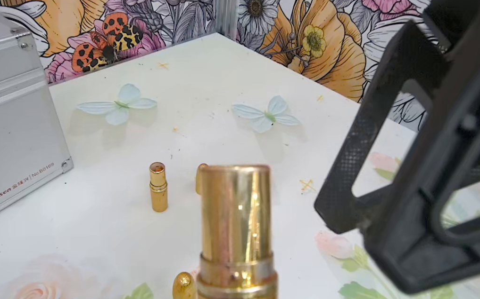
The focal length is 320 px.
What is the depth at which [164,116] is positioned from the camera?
20.55 inches

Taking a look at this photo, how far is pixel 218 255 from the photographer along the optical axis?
65mm

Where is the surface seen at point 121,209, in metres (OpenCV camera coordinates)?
(-0.139, 0.068, 0.372)

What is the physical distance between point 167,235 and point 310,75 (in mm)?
530

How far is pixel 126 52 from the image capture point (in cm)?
68.1

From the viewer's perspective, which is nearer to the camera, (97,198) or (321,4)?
(97,198)

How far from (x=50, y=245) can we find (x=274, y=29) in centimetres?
63.5

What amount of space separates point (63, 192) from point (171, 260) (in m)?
0.16

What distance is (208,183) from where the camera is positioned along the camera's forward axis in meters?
0.07

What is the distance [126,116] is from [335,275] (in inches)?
14.84

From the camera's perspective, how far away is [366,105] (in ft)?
0.40

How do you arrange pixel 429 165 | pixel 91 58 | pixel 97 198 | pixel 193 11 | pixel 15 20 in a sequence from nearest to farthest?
pixel 429 165, pixel 97 198, pixel 15 20, pixel 91 58, pixel 193 11

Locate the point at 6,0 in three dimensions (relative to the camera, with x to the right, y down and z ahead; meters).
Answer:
(-0.341, -0.200, 0.484)

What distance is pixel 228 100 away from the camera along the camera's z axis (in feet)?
1.90

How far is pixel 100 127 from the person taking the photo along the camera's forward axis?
0.48 metres

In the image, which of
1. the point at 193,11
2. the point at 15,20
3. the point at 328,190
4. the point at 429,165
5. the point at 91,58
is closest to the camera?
the point at 429,165

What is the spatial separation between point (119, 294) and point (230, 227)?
282 mm

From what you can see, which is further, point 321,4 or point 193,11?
point 193,11

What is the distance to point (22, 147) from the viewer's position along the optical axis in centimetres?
34.3

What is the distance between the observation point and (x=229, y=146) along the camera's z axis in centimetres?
48.3

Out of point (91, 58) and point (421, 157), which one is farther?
point (91, 58)

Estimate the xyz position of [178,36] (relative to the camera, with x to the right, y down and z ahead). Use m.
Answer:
(-0.143, -0.243, 0.768)
